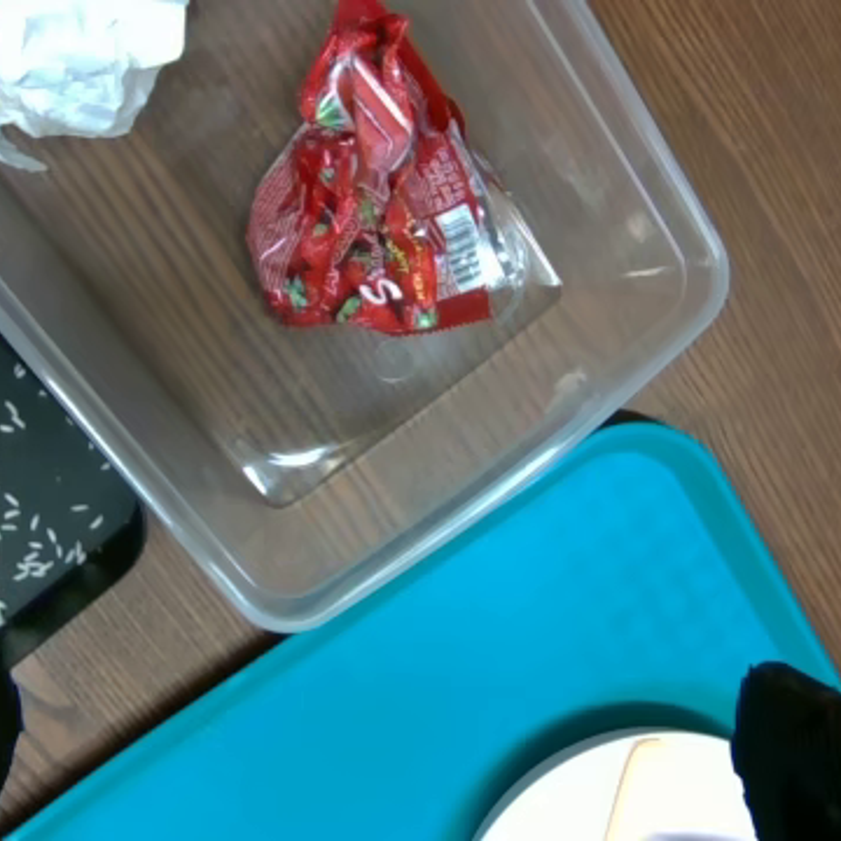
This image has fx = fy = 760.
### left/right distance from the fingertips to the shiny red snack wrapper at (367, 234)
0.4 centimeters to the left.

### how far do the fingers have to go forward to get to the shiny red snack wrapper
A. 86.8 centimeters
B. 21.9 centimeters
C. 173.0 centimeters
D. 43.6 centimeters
B

